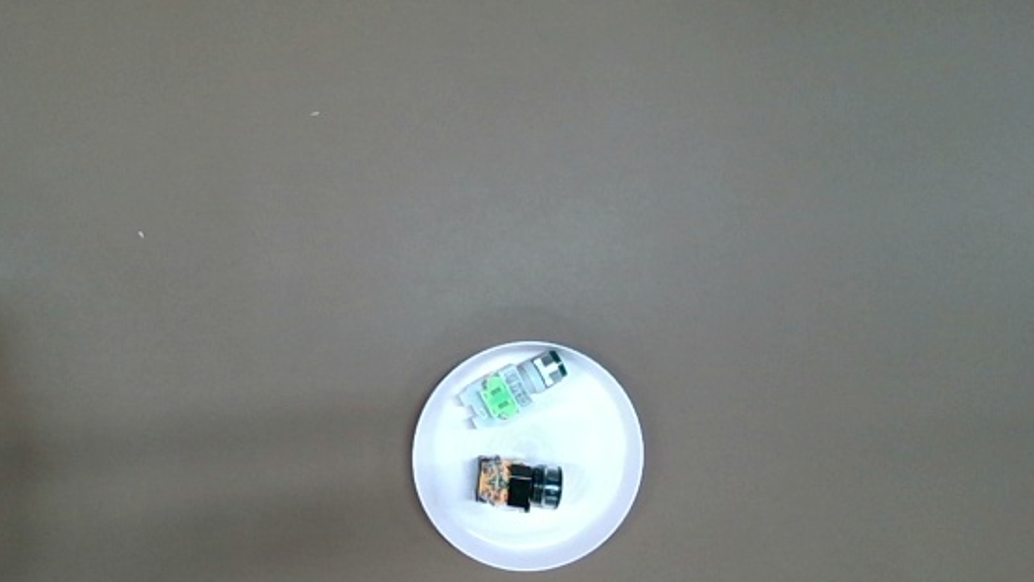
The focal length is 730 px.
1. Would a 8 cm slot accommodate the plate near 579,426 widthwise?
nope
2. what depth is the plate near 579,426 at
[centimetres]
~58.7 cm
